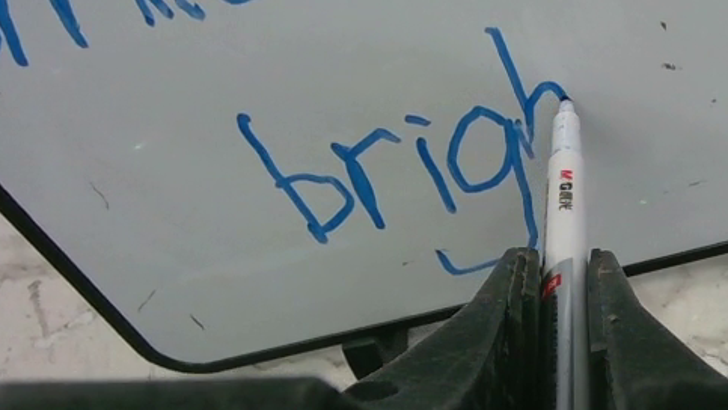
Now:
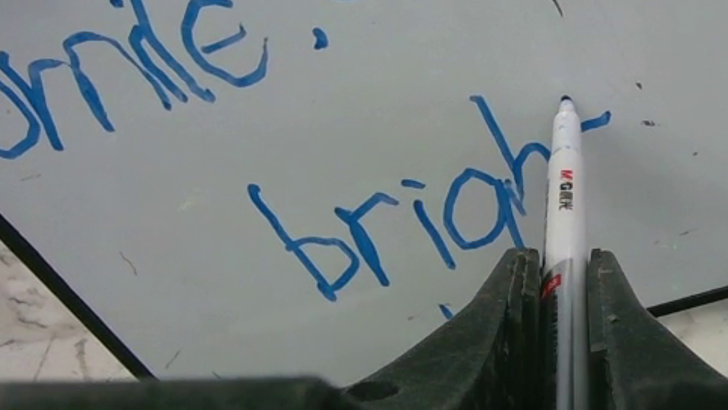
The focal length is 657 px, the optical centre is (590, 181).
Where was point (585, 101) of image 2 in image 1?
[607, 41]
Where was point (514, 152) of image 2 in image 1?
[527, 91]
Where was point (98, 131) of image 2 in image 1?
[69, 46]
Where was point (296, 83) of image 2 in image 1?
[296, 3]
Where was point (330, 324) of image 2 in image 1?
[320, 268]
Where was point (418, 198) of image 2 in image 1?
[421, 135]
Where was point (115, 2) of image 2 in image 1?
out of view
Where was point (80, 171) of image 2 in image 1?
[47, 90]
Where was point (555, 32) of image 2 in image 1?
out of view
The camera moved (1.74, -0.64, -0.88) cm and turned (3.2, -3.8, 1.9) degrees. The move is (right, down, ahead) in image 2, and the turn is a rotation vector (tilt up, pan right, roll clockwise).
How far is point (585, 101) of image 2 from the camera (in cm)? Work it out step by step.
In image 1: (607, 41)
Lens distortion: small
Without the rotation = (607, 41) rotated by (-3.2, 3.8, -1.9) degrees = (646, 77)
Disparity in x = 646 − 585 = 61 px
Pixels from centre = 646 − 590 = 56 px
Depth = (focal length × move right − pixels from centre × move ahead) ÷ disparity = (657 × 1.74 − 56 × (-0.88)) ÷ 61 = (1143.18 − (-49.28)) ÷ 61 = 1192.46 ÷ 61 = 19.5 cm
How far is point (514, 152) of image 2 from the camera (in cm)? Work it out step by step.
In image 1: (527, 91)
Lens distortion: small
Without the rotation = (527, 91) rotated by (-3.2, 3.8, -1.9) degrees = (569, 130)
Disparity in x = 569 − 514 = 55 px
Pixels from centre = 569 − 590 = -21 px
Depth = (focal length × move right − pixels from centre × move ahead) ÷ disparity = (657 × 1.74 − (-21) × (-0.88)) ÷ 55 = (1143.18 − 18.48) ÷ 55 = 1124.7 ÷ 55 = 20.4 cm
